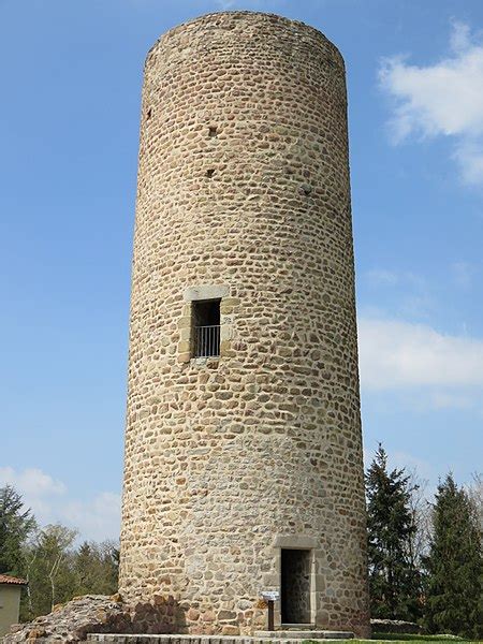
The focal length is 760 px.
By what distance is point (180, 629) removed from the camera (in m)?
10.8

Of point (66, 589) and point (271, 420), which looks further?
point (66, 589)

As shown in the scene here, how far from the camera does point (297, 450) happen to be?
1163 cm

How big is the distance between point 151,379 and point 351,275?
4.14 metres

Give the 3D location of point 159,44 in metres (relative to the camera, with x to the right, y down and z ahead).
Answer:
(-1.58, -5.34, 14.53)

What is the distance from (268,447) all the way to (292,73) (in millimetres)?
6710

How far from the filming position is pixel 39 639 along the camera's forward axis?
973cm

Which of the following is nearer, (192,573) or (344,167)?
(192,573)

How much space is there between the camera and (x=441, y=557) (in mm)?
23562

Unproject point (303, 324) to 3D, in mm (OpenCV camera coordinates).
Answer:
(1005, 44, 12297)

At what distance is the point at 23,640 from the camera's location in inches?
388

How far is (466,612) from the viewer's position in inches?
883

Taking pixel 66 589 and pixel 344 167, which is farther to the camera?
pixel 66 589

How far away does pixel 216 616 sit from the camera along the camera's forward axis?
10680 mm

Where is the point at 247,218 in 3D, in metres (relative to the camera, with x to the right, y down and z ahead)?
(0.10, -1.72, 12.52)

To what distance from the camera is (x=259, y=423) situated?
11.5 meters

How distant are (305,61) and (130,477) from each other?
8017 millimetres

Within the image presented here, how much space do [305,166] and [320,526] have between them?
19.9ft

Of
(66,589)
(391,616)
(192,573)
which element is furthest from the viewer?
(66,589)

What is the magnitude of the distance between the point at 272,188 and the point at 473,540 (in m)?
20.4

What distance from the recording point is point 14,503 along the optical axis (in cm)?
4134

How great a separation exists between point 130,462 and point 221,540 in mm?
2429

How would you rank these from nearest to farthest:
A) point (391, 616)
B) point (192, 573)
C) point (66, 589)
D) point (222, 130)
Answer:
point (192, 573), point (222, 130), point (391, 616), point (66, 589)
